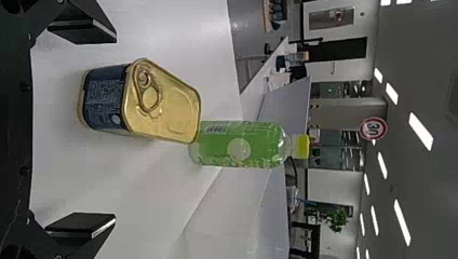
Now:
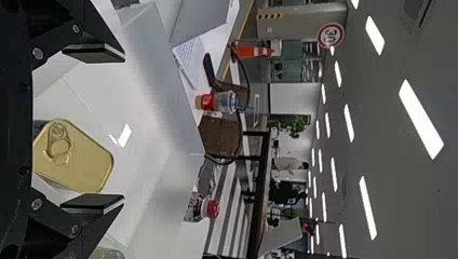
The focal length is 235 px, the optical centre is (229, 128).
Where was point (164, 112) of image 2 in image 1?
[263, 211]
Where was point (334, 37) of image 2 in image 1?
[376, 130]
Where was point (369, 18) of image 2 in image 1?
[412, 115]
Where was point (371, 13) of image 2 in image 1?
[413, 110]
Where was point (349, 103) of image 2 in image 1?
[398, 197]
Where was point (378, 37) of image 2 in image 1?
[424, 133]
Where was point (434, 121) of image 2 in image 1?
out of view
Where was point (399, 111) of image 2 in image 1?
out of view
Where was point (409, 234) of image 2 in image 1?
out of view
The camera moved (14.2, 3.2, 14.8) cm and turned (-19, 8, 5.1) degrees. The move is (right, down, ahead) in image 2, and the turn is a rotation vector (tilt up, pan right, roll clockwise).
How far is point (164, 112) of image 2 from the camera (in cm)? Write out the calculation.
In image 1: (263, 211)
Lens distortion: small
Without the rotation = (263, 211) rotated by (19, -8, -5.1) degrees = (232, 128)
Parallax in x = 232 - 164 = 68 px
Pixels from centre = 232 - 229 = 3 px
Depth = (focal length * move right - pixels from centre * move ahead) / parallax = (235 * 14.2 - 3 * 14.8) / 68 = (3337 - 44.4) / 68 = 3292.6 / 68 = 48.4 cm
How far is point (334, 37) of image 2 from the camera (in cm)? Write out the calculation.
In image 1: (376, 130)
Lens distortion: small
Without the rotation = (376, 130) rotated by (19, -8, -5.1) degrees = (337, 40)
Parallax in x = 337 - 334 = 3 px, too small to triangulate
Depth ≈ 431.3 cm
